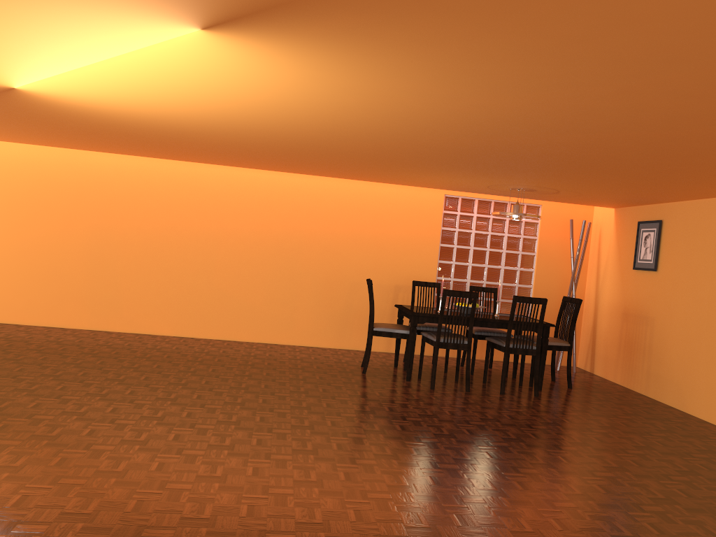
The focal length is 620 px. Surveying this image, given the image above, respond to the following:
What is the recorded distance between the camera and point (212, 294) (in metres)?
6.29

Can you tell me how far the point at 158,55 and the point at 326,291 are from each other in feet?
13.8

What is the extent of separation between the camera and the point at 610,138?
3.08 m

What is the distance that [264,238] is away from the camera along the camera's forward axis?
20.8ft

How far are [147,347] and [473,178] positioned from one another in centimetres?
320

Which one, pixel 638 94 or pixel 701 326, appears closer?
pixel 638 94

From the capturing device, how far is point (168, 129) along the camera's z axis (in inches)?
160

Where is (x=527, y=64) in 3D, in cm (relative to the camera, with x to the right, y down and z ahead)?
(57, -68, 208)

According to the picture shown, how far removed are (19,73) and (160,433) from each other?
188 centimetres

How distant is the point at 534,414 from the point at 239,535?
2.77 metres

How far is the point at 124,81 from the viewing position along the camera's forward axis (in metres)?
2.87

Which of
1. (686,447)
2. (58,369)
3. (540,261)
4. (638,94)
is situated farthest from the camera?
(540,261)

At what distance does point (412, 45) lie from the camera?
2.00 meters

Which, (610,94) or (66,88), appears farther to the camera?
(66,88)

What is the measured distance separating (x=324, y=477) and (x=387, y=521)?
0.48m

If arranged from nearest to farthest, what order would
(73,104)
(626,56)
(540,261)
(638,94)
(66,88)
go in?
(626,56) → (638,94) → (66,88) → (73,104) → (540,261)

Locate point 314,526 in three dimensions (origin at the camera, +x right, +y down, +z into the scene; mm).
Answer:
(-163, 961, 2307)

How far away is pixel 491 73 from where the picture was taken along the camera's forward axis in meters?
2.22

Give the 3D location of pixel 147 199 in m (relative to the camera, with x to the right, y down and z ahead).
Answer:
(-2.09, -0.69, 6.18)

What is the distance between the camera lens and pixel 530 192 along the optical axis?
18.6 feet

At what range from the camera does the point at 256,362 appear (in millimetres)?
5319

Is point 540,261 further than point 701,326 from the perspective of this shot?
Yes

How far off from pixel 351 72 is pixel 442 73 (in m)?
0.35
